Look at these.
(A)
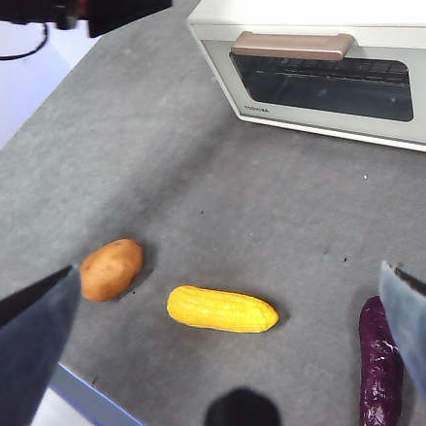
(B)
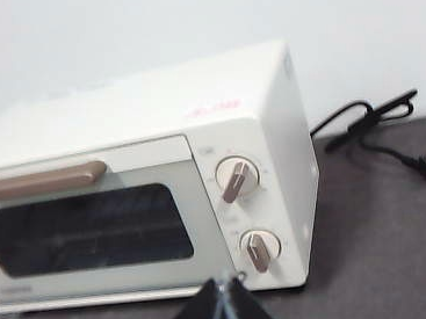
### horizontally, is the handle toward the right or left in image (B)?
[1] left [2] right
[1]

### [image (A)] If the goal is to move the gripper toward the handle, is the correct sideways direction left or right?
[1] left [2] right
[2]

